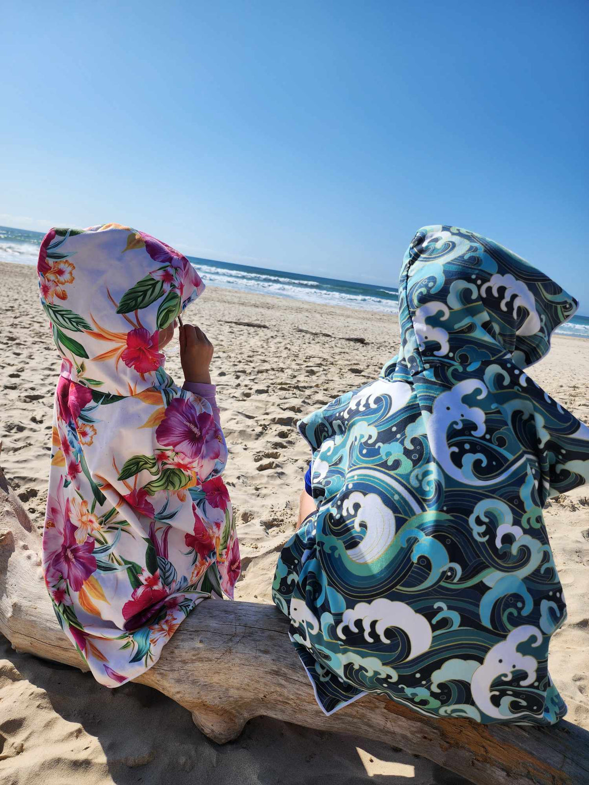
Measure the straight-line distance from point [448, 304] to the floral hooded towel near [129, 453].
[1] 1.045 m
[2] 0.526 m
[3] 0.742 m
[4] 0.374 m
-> [2]
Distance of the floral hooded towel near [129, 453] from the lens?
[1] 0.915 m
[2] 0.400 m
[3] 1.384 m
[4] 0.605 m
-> [1]
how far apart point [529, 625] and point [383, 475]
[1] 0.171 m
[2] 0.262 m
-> [2]
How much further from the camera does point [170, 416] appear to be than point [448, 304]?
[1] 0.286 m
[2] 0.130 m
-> [2]
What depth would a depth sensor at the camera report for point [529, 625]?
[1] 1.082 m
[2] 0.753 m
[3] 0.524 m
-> [2]
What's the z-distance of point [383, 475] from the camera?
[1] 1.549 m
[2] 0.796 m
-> [2]
